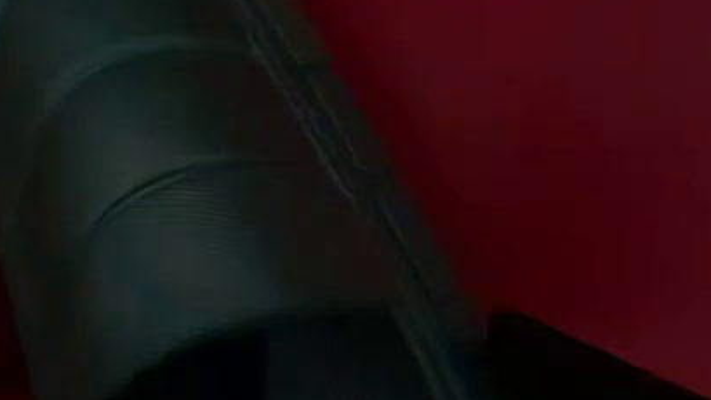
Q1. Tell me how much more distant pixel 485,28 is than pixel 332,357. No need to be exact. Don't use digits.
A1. forty-eight millimetres

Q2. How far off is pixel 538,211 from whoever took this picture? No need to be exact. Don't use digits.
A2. one hundred forty-seven millimetres

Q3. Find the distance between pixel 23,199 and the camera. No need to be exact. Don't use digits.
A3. one hundred nineteen millimetres

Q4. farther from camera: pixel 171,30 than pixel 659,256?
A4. no

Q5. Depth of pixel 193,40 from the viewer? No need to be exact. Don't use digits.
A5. one hundred twelve millimetres

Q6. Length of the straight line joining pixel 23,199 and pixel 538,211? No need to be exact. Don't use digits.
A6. one hundred twenty-three millimetres

